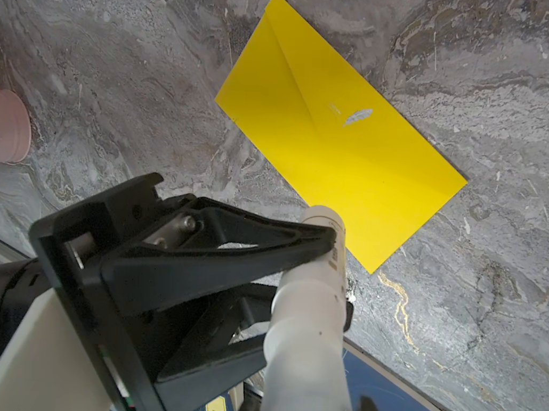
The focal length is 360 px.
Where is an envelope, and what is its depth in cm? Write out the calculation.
Location: (358, 163)
Edges: (243, 50), (419, 228)
Apparent size = sqrt((419 - 243)**2 + (228 - 50)**2) = 250 px
True size ~ 21.9 cm
Distance = focal length * true size / apparent size = 360 * 21.9 / 250 = 31.5 cm
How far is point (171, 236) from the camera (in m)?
0.150
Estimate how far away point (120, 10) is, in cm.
38.5
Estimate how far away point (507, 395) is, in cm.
29.4
